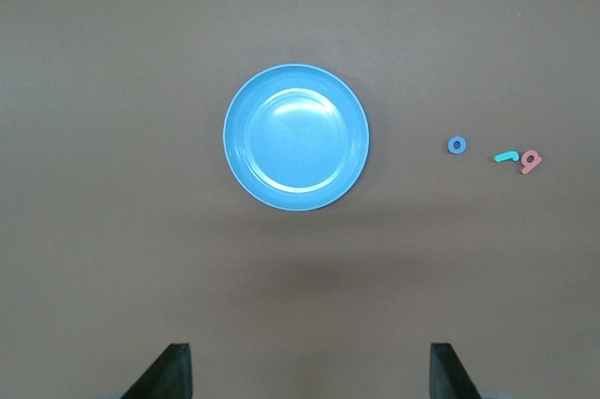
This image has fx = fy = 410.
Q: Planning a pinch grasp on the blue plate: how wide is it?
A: 0.198 m
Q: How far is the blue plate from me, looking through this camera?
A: 0.566 m
